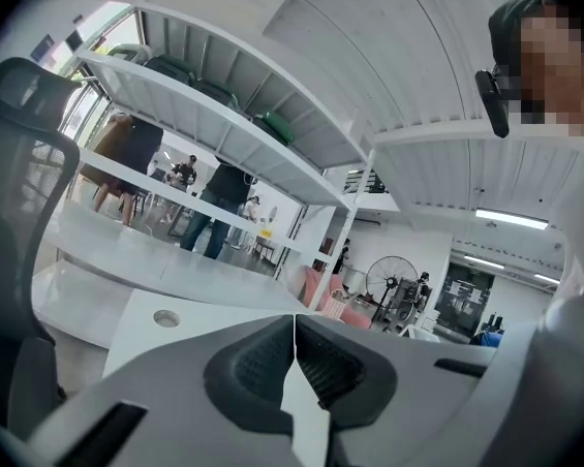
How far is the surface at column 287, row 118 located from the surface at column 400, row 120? I'd say 166.2 cm.
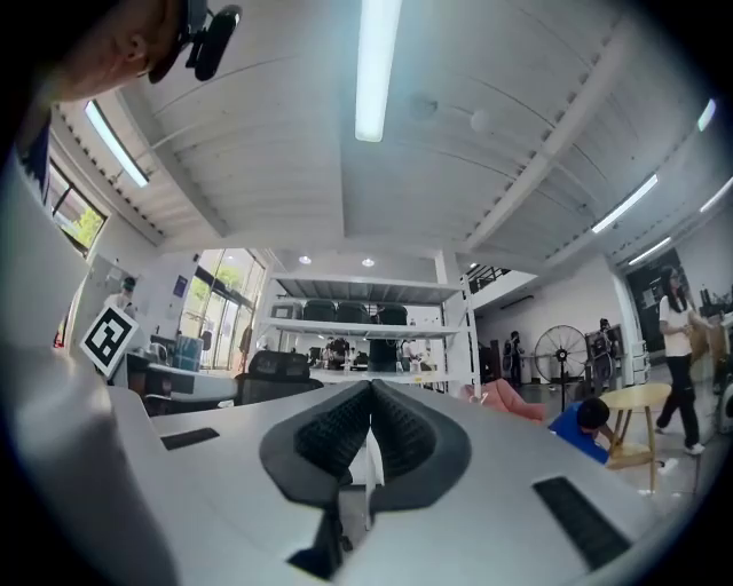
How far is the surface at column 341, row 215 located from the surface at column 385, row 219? I'd say 65.4 cm.
